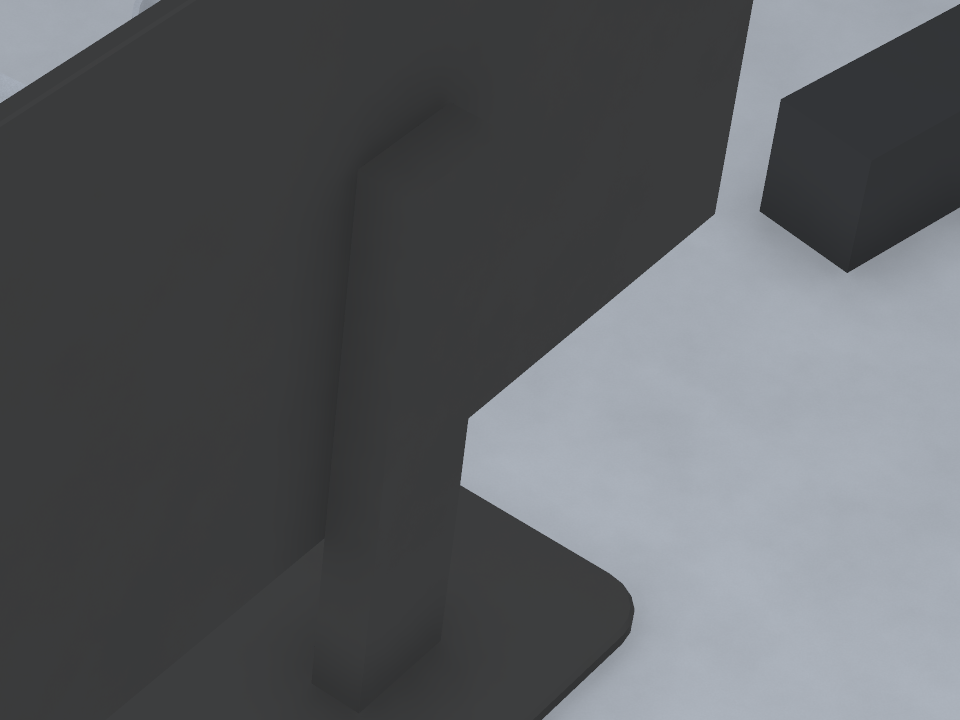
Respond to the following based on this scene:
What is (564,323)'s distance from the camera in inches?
57.39

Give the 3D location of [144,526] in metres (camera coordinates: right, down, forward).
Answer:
(-0.120, 0.060, 1.233)

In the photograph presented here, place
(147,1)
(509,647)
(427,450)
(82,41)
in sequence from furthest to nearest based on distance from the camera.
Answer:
(82,41) → (147,1) → (509,647) → (427,450)

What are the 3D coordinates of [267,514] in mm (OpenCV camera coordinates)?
(-81, 59, 1310)

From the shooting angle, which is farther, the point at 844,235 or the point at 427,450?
the point at 844,235

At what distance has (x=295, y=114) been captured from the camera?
1182mm

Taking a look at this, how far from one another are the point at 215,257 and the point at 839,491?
45.1cm

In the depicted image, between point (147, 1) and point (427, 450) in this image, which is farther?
point (147, 1)

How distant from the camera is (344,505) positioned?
134.0 centimetres

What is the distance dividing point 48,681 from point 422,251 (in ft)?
0.673

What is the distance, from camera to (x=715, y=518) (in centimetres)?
152.4

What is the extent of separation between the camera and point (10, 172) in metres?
1.053

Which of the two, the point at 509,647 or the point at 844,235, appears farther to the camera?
the point at 844,235

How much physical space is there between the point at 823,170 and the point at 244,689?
41.7 centimetres

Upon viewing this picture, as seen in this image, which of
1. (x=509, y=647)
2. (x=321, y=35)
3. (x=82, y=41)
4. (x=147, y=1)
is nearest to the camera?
(x=321, y=35)

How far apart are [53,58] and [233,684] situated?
443mm

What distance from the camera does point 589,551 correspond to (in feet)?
4.925

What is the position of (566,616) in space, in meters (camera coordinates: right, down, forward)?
(0.037, 0.109, 1.456)

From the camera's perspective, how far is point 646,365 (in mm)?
1597

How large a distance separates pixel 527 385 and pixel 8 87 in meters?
0.281

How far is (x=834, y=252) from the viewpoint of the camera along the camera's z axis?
5.452 feet

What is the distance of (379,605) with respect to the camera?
136.9cm

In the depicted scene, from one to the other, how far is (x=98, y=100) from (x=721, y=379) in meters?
0.576
